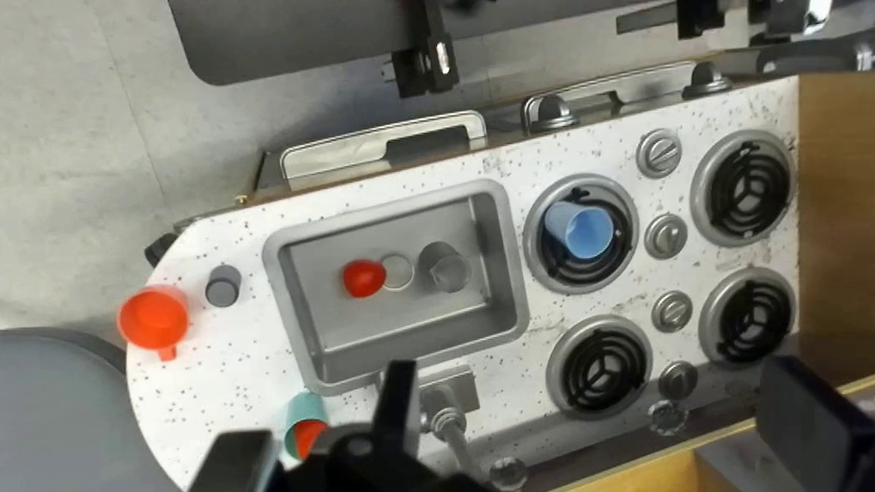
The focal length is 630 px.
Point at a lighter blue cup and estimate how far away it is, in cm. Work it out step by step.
Position in the image: (578, 224)
Endpoints: (573, 256), (582, 206)
Span in pixels = √((582 − 573)² + (256 − 206)²) = 51 px
Real span ≈ 4.8 cm
Depth = focal length × real span / span in pixels = 630 × 4.8 / 51 = 59.3 cm
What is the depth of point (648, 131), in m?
0.659
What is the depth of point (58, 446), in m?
0.699
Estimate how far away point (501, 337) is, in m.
0.687
